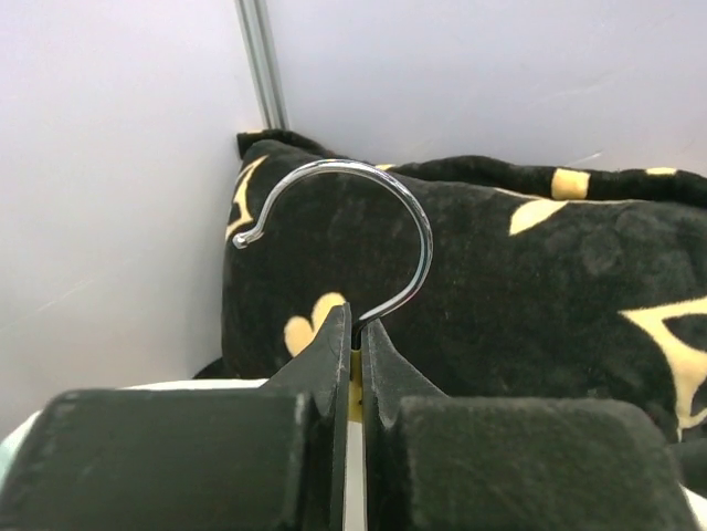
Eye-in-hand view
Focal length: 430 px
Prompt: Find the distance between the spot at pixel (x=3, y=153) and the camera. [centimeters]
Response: Approximately 43.9 centimeters

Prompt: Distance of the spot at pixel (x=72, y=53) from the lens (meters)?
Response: Approximately 0.464 meters

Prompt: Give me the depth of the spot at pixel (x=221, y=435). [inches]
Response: Approximately 1.3 inches

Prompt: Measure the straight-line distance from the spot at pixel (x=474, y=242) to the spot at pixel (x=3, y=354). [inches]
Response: Approximately 20.8 inches

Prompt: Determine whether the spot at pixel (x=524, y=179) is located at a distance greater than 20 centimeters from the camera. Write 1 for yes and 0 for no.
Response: 1

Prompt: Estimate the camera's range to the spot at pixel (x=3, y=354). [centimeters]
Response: Approximately 48.3 centimeters

